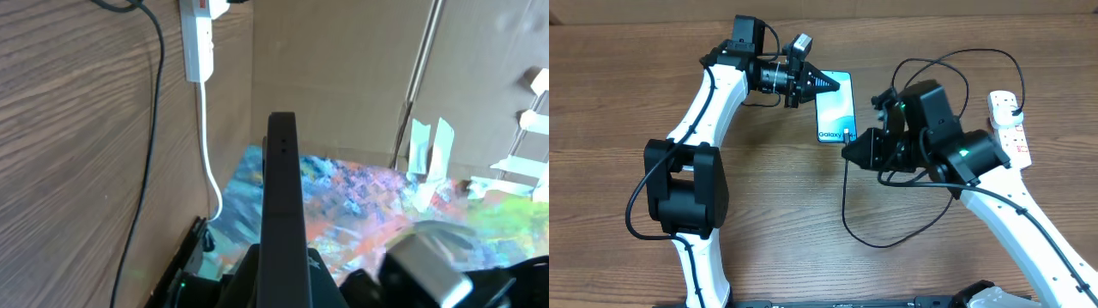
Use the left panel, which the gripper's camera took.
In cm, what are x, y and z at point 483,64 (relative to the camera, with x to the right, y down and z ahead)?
(50.4, -21.8, 76.8)

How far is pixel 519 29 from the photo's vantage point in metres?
0.715

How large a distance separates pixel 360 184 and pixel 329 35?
458 mm

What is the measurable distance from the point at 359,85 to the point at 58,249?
0.738m

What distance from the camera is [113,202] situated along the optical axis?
0.383 m

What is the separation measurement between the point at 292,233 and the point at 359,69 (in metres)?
0.823

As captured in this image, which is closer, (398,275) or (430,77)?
(398,275)

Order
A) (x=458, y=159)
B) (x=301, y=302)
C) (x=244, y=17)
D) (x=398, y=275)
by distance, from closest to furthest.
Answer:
(x=301, y=302) → (x=398, y=275) → (x=244, y=17) → (x=458, y=159)

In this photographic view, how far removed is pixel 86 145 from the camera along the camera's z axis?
1.069 feet

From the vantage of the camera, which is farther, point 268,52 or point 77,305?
point 268,52

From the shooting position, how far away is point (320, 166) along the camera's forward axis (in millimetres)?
1007

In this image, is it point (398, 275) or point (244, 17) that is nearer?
point (398, 275)

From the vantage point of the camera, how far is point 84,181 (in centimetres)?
33.1

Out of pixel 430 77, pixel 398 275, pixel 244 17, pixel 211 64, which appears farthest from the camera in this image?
pixel 430 77

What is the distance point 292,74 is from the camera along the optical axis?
34.67 inches

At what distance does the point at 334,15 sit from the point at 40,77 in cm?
67.7

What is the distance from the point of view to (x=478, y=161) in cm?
89.5

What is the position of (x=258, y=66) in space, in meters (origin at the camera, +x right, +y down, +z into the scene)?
(-0.042, -0.236, 0.892)

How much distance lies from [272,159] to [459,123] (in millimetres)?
903

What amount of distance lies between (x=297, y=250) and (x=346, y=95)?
0.846 meters

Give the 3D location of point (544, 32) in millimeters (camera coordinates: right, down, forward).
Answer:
(611, -273, 708)

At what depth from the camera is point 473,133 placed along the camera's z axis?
0.857 m

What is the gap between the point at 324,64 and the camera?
849 millimetres
